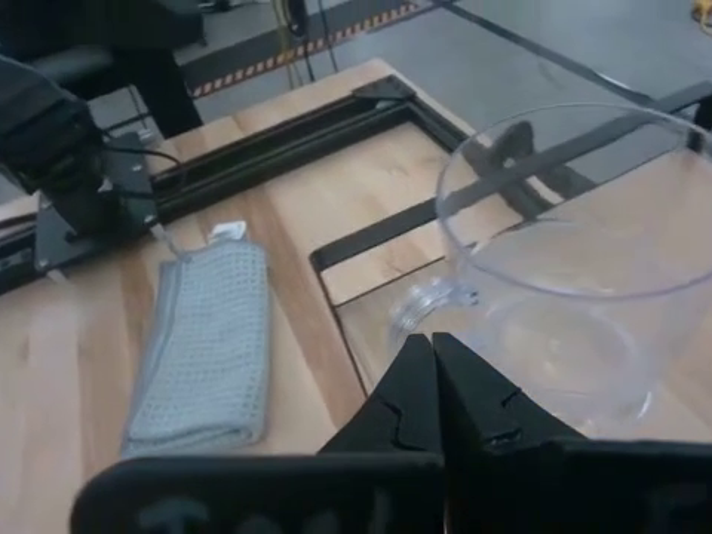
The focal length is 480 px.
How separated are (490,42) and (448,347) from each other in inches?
115.63

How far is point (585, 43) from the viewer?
7.898 feet

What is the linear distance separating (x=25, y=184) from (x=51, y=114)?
2.78 inches

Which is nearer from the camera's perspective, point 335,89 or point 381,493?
point 381,493

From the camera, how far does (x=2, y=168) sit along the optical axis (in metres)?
0.43

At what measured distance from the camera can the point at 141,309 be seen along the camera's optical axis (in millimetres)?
448

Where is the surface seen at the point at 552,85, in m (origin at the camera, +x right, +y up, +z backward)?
(0.921, 0.850, -2.220)

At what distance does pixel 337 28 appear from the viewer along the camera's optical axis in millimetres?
3071

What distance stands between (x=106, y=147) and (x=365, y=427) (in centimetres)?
51.2

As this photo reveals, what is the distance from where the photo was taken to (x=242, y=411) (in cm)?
32.6

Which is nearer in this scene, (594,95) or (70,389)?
(70,389)

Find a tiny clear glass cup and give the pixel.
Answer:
(597,282)

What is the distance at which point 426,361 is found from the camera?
0.09 metres

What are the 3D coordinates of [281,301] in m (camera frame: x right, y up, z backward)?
(-0.064, -0.030, -0.421)

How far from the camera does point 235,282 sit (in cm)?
41.1

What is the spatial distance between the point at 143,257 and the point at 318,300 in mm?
207

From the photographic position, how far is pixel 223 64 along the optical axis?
3.00 m

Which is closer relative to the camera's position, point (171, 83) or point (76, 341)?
point (76, 341)
